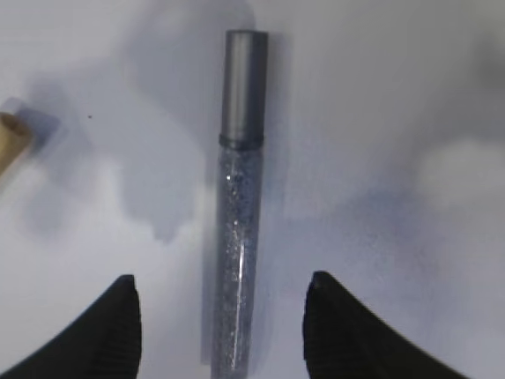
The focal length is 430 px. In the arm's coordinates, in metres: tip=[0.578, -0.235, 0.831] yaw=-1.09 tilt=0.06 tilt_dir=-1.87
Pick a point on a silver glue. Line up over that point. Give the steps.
Silver glue: at (236, 256)
Going straight down, the gripper lands at: (216, 244)
Offset right in the image ~ 0.007 m
Offset up in the image ~ -0.005 m
Image right, in the arm's axes = (cos(yaw), sin(yaw)) = (cos(-1.09), sin(-1.09)) = (0.462, -0.887)
Image up, in the arm's axes = (-sin(yaw), cos(yaw)) = (0.887, 0.462)
Move = offset right * image right + offset up * image up = 0.007 * (0.462, -0.887) + (-0.005) * (0.887, 0.462) = (-0.001, -0.009) m
New position = tip + move = (0.578, -0.235) + (-0.001, -0.009) = (0.577, -0.244) m
Distance to move = sqrt((-0.001)**2 + (-0.009)**2) = 0.009 m
Lined up to begin with (within 0.02 m)? 0.009 < 0.02, so yes
